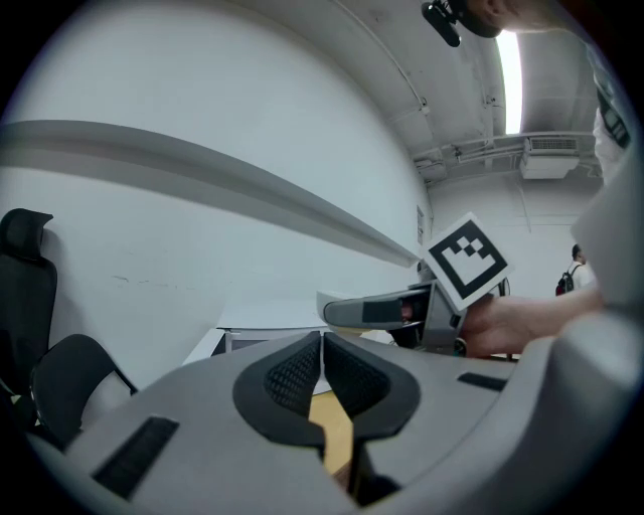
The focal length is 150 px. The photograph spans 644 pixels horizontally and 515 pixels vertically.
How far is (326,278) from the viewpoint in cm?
100.1

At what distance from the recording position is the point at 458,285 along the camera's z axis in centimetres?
9.7

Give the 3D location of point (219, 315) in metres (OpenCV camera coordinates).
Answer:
(-0.447, 0.256, 0.568)

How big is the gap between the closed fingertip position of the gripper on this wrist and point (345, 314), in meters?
0.040

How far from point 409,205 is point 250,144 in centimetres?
188.9

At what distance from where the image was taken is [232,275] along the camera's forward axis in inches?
24.49

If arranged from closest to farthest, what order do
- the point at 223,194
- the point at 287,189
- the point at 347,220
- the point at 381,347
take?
the point at 381,347, the point at 223,194, the point at 287,189, the point at 347,220

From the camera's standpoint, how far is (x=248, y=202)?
671mm

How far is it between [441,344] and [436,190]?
12.211ft

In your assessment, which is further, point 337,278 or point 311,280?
point 337,278

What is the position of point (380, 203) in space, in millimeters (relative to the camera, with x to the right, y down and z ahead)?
(504, -459, 1215)

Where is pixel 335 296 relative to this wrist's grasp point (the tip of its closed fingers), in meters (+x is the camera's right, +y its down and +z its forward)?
(0.008, -0.008, 0.061)

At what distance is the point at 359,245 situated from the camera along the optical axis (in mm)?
1272

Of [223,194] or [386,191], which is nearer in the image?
[223,194]

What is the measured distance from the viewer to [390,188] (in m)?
1.390

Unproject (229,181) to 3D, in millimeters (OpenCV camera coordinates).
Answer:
(-431, -355, 605)

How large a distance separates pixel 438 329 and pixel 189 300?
75.5cm

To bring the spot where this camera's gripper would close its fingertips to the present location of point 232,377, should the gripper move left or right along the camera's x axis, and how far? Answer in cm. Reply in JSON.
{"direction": "left", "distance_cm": 4.6}

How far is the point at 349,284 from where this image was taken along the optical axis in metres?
1.165

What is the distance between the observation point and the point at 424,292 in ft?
0.388

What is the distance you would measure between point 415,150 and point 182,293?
3.288 meters

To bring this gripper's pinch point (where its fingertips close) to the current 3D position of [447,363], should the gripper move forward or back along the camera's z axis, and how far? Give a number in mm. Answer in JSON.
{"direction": "back", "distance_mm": 58}

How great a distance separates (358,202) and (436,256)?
96.6 cm

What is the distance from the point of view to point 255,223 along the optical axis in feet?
2.283

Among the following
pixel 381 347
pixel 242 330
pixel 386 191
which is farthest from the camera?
pixel 386 191

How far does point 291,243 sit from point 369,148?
44.76 inches

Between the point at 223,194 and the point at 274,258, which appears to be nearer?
the point at 223,194
